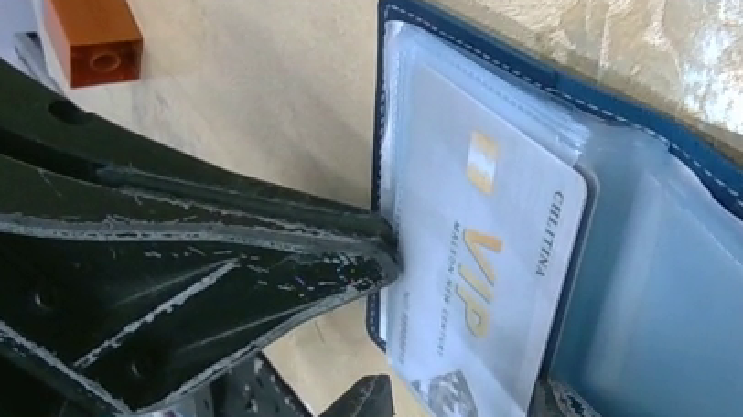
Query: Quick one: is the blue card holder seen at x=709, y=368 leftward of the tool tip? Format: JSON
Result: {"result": false}
